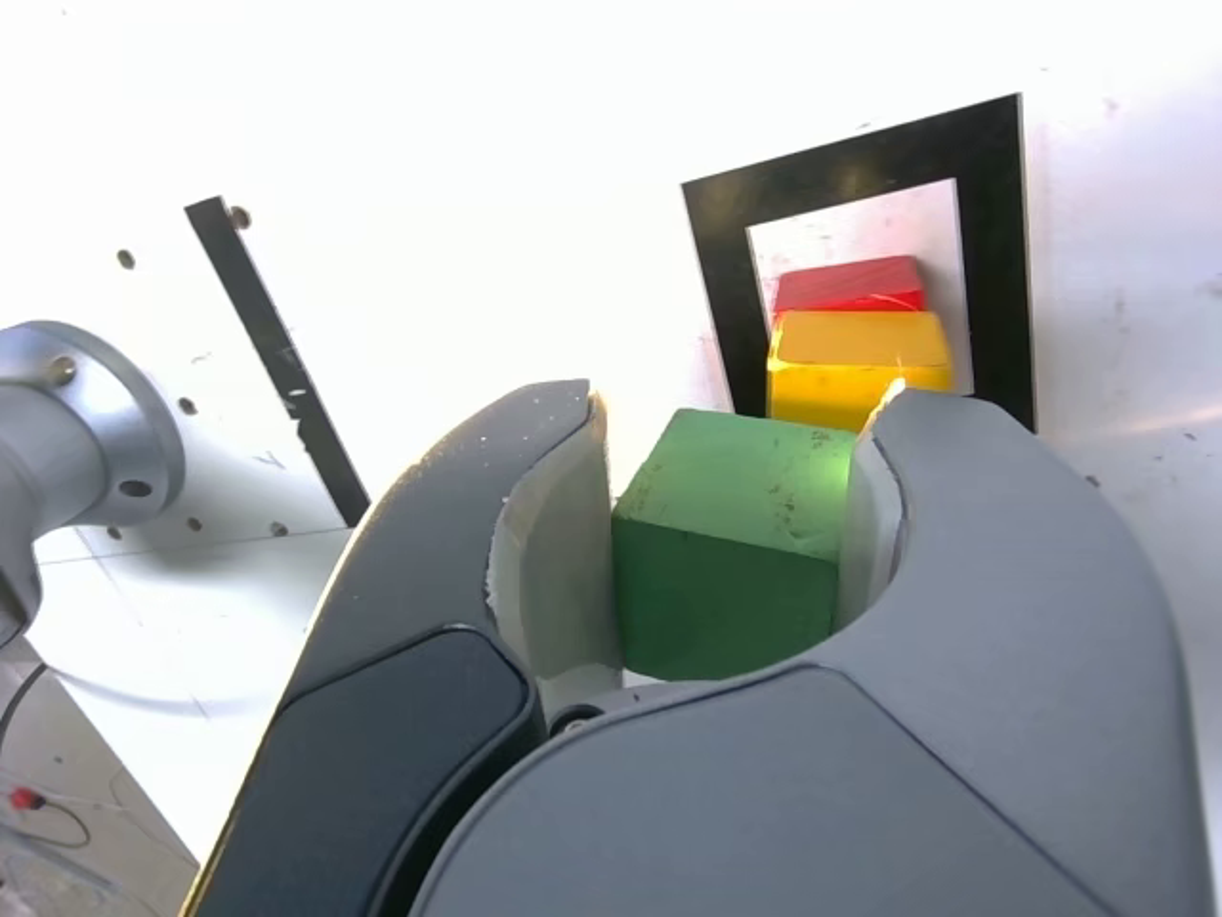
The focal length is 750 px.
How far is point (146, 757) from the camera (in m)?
0.502
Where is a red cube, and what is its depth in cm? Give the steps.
Location: (884, 285)
Endpoints: (777, 287), (920, 283)
Size in the image = √((920 - 777)² + (287 - 283)²) = 143 px
Real size ≈ 4.3 cm
Distance = focal length · real size / size in the image = 750 · 4.3 / 143 = 22.6 cm
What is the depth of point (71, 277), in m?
0.320
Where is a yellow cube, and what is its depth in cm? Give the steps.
Location: (833, 362)
Endpoints: (768, 371), (951, 371)
Size in the image = 951 - 768 = 183 px
Real size ≈ 3.9 cm
Distance = focal length · real size / size in the image = 750 · 3.9 / 183 = 16.0 cm
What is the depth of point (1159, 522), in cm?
25.1
